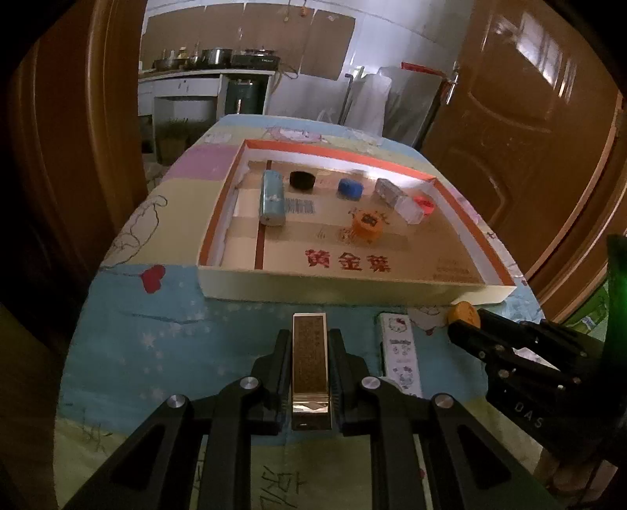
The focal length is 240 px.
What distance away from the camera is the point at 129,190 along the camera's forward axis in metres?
0.182

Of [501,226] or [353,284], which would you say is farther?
[501,226]

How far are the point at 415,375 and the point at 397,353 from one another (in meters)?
0.020

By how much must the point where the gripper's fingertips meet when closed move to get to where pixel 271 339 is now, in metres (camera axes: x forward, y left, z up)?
(0.014, 0.024, -0.005)

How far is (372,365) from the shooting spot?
0.146 metres

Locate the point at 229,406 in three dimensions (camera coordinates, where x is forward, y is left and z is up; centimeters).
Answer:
(6.2, 2.5, -4.0)

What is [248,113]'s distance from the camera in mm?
1370

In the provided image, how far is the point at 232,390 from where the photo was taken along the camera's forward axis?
70 mm

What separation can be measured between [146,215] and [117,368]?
0.148 metres

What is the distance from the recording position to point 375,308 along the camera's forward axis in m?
0.175

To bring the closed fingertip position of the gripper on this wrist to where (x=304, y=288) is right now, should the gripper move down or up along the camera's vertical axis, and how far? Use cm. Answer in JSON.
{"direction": "up", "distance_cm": 2.6}

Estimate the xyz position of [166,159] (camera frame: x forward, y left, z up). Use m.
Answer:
(1.437, 1.099, 0.875)

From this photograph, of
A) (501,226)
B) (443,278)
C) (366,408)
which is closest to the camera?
(366,408)

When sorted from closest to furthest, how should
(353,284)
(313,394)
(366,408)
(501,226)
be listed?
(366,408)
(313,394)
(353,284)
(501,226)

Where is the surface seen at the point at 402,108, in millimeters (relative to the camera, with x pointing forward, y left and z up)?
(1274, -625, 1129)

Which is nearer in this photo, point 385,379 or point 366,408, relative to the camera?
point 366,408

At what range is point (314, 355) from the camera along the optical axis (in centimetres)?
10.5

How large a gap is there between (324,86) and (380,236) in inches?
78.94

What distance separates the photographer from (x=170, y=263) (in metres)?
0.162

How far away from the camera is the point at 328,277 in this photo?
146 mm

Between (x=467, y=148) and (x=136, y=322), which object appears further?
(x=467, y=148)

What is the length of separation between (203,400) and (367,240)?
0.198m

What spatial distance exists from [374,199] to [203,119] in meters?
1.884

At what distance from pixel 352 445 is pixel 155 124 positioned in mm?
2015

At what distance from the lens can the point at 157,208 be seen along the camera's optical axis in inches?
7.73

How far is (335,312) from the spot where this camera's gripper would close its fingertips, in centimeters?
4.1

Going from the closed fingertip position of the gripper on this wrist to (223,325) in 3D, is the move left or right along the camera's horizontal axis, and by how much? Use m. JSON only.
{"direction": "left", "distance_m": 0.055}
